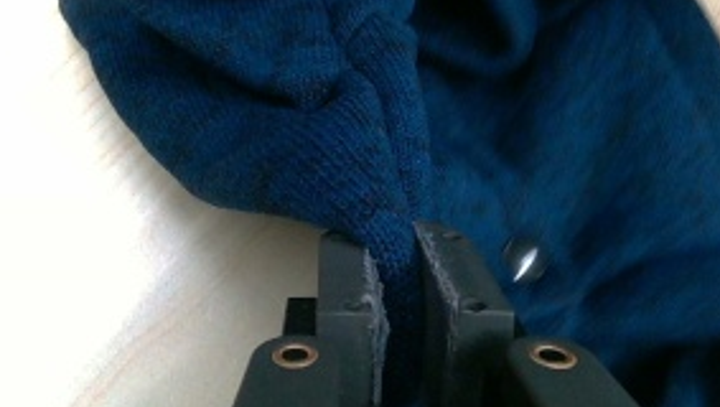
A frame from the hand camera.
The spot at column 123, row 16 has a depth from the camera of sixteen centimetres.
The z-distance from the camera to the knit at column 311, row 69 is thirteen centimetres.
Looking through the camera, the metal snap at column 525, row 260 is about sixteen centimetres away.
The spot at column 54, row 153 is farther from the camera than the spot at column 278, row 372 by twelve centimetres.
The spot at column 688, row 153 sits seventeen centimetres from the camera.
